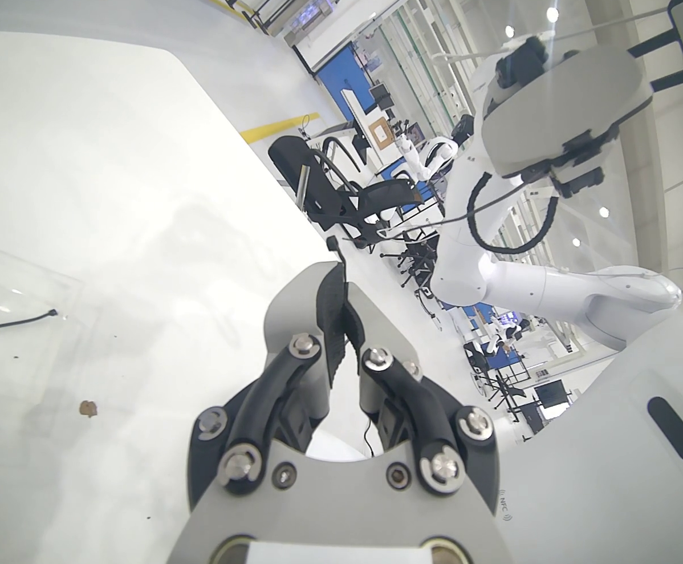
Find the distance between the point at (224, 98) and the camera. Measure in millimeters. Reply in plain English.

From the viewpoint of this photo, the point at (224, 98) is 2020 millimeters away.

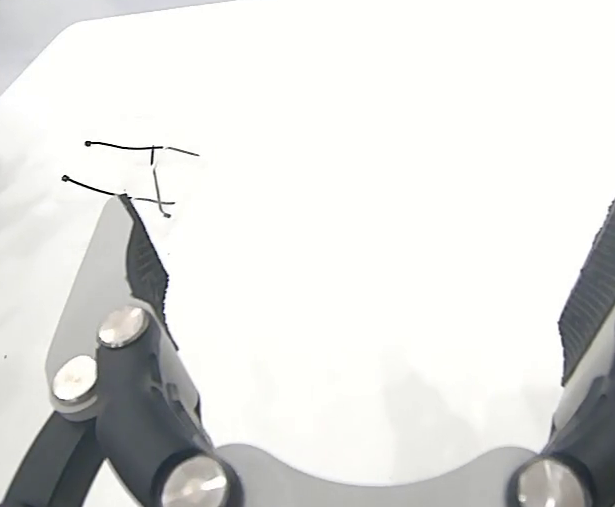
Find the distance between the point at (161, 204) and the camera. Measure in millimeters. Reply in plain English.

From the viewpoint of this photo, the point at (161, 204) is 434 millimeters away.

